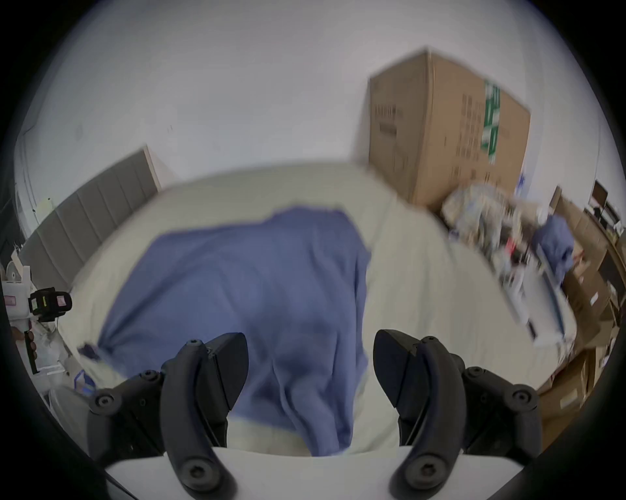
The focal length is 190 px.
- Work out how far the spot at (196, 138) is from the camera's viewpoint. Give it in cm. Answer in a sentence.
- The depth is 88.0 centimeters.
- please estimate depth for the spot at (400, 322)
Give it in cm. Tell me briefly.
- About 26.8 centimeters.
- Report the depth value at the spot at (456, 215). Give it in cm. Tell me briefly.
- 42.2 centimeters or so.
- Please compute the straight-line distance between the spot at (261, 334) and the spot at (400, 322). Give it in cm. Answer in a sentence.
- The distance is about 22.3 centimeters.
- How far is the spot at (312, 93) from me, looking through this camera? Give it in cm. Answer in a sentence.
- It's 75.8 centimeters away.
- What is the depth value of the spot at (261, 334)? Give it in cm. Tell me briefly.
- Around 26.5 centimeters.
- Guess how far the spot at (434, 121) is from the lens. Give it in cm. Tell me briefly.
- About 34.9 centimeters.
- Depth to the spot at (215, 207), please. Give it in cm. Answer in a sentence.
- The camera is 65.5 centimeters from the spot at (215, 207).
